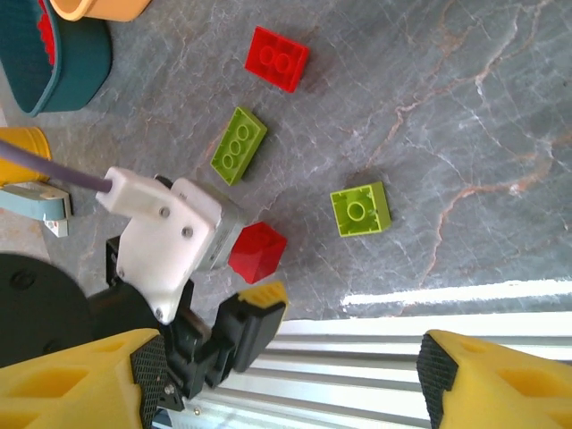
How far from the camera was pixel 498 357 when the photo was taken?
0.239 ft

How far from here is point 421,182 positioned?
0.747 feet

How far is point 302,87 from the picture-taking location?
26.6cm

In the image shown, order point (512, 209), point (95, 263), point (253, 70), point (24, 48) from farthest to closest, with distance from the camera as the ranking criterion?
point (95, 263), point (24, 48), point (253, 70), point (512, 209)

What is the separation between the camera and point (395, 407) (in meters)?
0.274

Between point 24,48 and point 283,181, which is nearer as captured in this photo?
point 283,181

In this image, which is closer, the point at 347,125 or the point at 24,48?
the point at 347,125

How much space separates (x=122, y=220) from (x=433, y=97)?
1.361ft

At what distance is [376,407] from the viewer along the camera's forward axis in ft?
0.932

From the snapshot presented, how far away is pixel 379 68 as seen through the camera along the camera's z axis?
0.752 feet

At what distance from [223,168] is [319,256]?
0.120 metres

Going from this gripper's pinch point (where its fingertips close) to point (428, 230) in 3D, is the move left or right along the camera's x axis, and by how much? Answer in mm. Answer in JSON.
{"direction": "right", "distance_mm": 92}

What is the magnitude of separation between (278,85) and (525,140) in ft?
0.525

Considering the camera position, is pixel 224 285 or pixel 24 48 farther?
pixel 24 48

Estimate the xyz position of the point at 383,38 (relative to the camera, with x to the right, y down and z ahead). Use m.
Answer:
(0.061, -0.111, 0.224)

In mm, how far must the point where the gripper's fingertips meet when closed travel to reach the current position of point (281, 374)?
281

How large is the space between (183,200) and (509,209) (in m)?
0.185

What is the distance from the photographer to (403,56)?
0.219 m

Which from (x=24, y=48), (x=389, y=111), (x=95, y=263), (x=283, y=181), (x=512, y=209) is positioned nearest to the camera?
(x=512, y=209)

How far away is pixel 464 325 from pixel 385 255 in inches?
2.67

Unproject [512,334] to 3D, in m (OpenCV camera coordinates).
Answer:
(0.137, 0.076, 0.213)

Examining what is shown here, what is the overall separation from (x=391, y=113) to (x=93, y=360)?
21.5cm

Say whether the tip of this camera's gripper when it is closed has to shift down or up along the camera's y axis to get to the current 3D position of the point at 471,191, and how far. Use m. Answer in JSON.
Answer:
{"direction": "up", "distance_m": 0.047}

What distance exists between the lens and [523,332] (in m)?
0.209

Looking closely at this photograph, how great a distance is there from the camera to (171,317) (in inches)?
7.73

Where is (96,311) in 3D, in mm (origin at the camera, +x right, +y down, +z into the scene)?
(-102, 52, 182)

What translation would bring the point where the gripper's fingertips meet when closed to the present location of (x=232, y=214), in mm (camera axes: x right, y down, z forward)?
(-32, -33, 101)
